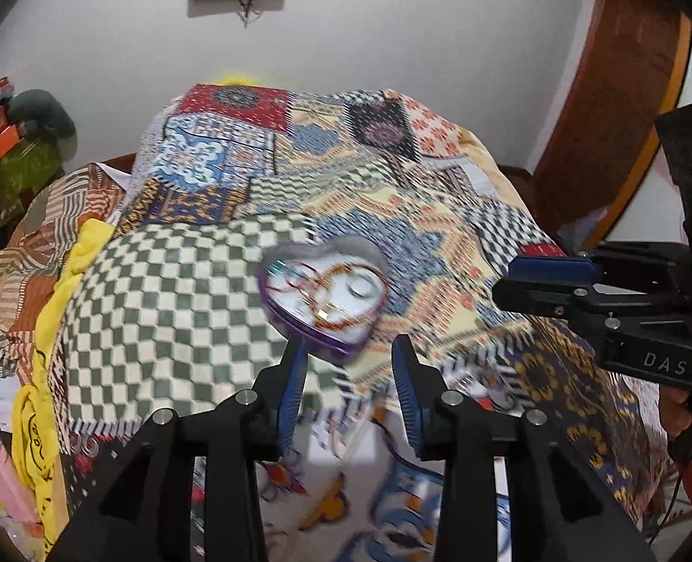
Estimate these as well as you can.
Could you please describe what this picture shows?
A black two-fingered gripper is positioned in front of a heart-shaped container holding jewellery, which rests on a colourful patchwork-patterned cloth in a room, with part of another black device visible at the right.
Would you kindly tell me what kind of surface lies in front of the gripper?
It is a surface covered with a colourful patchwork-patterned cloth.
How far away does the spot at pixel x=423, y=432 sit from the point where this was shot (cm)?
7.0cm.
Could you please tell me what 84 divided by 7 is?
84 divided by 7 is 12.
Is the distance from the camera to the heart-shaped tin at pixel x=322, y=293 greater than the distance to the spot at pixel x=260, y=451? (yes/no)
Yes.
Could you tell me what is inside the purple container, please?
Bracelets and other small jewellery
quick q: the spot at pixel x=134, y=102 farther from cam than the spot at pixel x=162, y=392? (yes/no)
Yes.
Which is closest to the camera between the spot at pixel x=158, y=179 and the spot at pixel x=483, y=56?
The spot at pixel x=158, y=179.
